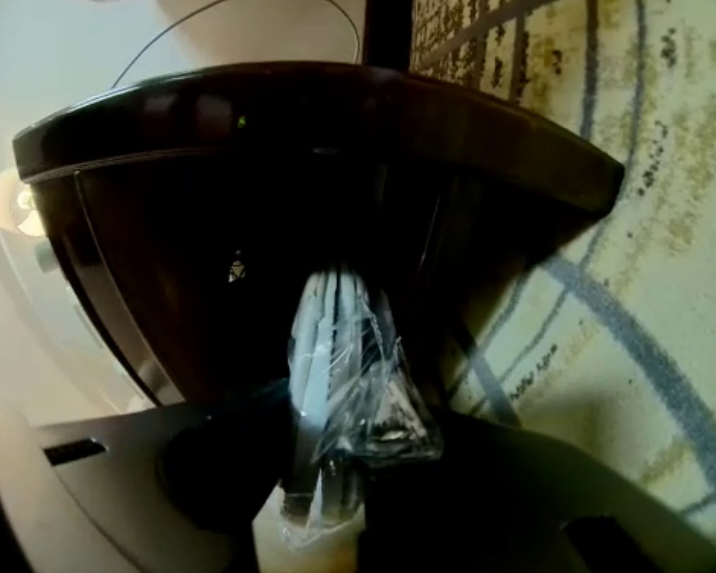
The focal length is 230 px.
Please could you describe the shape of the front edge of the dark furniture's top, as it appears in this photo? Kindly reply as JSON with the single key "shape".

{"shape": "curved"}

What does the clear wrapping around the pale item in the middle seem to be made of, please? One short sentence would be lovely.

The wrapping seems to be made of thin, clear plastic.

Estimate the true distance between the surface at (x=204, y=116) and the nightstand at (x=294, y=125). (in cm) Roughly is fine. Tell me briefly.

Somewhere around 4 cm.

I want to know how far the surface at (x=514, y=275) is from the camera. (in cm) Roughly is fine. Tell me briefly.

About 19 cm.

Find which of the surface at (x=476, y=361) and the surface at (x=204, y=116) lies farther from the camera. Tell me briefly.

That's the surface at (x=476, y=361).

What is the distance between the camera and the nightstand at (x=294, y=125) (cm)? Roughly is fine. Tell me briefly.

Roughly 8 cm from the viewpoint.

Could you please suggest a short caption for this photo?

Gripper holding a plastic-wrapped item

